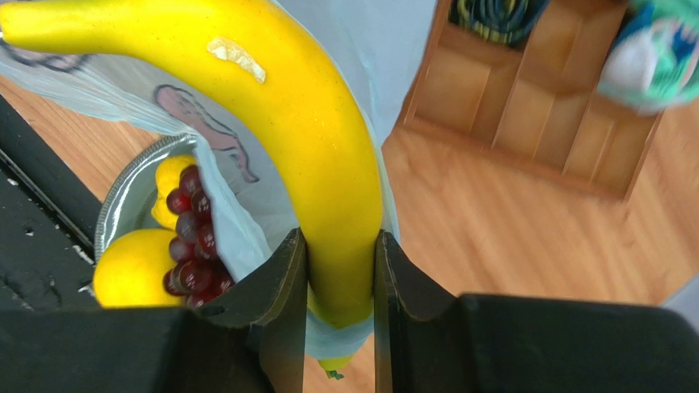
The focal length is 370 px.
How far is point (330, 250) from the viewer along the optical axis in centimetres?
12.4

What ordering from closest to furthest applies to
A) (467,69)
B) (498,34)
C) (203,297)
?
(203,297) → (498,34) → (467,69)

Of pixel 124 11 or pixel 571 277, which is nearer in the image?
pixel 124 11

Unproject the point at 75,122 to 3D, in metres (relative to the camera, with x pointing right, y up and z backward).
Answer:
(-0.228, 0.062, -0.298)

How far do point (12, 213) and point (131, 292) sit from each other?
0.145m

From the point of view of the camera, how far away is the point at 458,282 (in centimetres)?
41.0

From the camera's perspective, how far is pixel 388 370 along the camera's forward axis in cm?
7.7

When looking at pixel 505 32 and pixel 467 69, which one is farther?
pixel 467 69

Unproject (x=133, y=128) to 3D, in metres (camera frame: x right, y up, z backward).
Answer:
(-0.185, 0.059, -0.308)

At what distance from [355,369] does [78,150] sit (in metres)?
0.338

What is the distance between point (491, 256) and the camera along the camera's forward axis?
41.5 centimetres

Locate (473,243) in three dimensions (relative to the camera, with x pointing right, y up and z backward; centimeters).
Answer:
(13.5, -5.2, -40.6)

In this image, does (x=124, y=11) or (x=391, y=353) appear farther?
(x=124, y=11)

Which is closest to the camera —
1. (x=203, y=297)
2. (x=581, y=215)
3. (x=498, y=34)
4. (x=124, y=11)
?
(x=124, y=11)

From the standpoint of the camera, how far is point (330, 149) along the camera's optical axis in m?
0.108

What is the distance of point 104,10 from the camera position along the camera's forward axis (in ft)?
0.309

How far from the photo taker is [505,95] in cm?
34.1

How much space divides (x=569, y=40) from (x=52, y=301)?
1.829 ft

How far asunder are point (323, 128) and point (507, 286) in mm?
391

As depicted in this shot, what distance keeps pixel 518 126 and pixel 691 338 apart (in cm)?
39.9

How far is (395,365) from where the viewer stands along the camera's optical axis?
0.220 feet

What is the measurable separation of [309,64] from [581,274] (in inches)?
18.48

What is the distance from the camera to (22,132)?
0.960 feet
